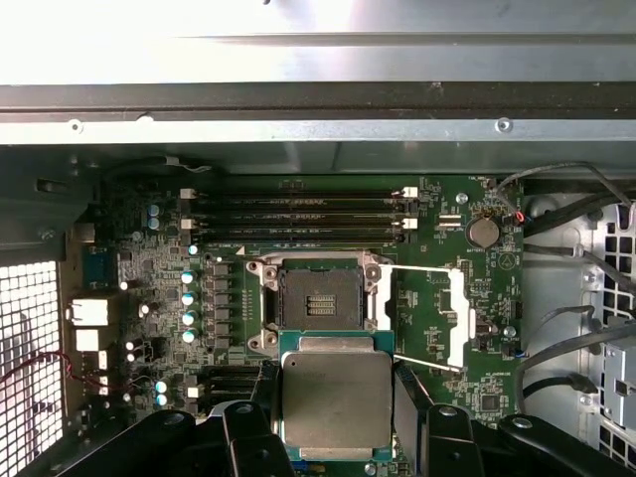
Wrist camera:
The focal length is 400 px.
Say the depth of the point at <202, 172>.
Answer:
Approximately 26.6 cm.
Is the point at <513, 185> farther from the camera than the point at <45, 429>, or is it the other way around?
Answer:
The point at <513, 185>.
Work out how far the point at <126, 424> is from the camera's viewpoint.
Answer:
Approximately 28.4 cm.
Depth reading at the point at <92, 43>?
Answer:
Approximately 29.0 cm.
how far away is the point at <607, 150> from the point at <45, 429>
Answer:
Approximately 35.2 cm.
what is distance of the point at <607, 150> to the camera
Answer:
Approximately 20.3 cm.
